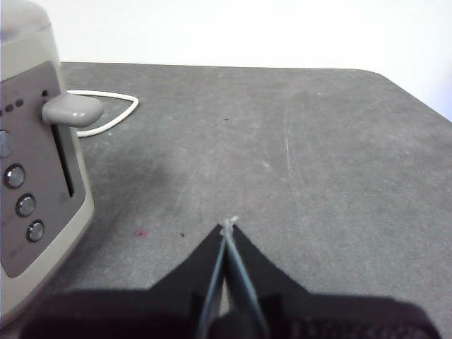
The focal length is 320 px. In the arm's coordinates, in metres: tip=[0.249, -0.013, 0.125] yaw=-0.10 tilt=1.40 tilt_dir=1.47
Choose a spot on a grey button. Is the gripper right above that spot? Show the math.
Grey button: pixel (35, 231)
Where the gripper would land: below the picture
Gap right in the picture ≈ -0.119 m
Gap up in the picture ≈ 0.048 m
Picture right, in the arm's axes = (cos(yaw), sin(yaw)) = (cos(-0.10), sin(-0.10)) = (0.995, -0.100)
Picture up, in the arm's axes = (-sin(yaw), cos(yaw)) = (0.100, 0.995)
Move = gap right * picture right + gap up * picture up = -0.119 * (0.995, -0.100) + 0.048 * (0.100, 0.995) = (-0.114, 0.060) m
Goal = tip + move = (0.249, -0.013) + (-0.114, 0.060) = (0.135, 0.047) m
Length of the move = sqrt((-0.114)^2 + 0.060^2) = 0.129 m
Lined up (within 0.02 m)? 0.129 >= 0.02, so no
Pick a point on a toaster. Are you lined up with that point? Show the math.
Toaster: pixel (47, 206)
Where the gripper would land: below the picture
Gap right in the picture ≈ -0.117 m
Gap up in the picture ≈ 0.063 m
Picture right, in the arm's axes = (cos(yaw), sin(yaw)) = (cos(-0.10), sin(-0.10)) = (0.995, -0.100)
Picture up, in the arm's axes = (-sin(yaw), cos(yaw)) = (0.100, 0.995)
Move = gap right * picture right + gap up * picture up = -0.117 * (0.995, -0.100) + 0.063 * (0.100, 0.995) = (-0.110, 0.074) m
Goal = tip + move = (0.249, -0.013) + (-0.110, 0.074) = (0.139, 0.061) m
Length of the move = sqrt((-0.110)^2 + 0.074^2) = 0.133 m
Lined up (within 0.02 m)? 0.133 >= 0.02, so no
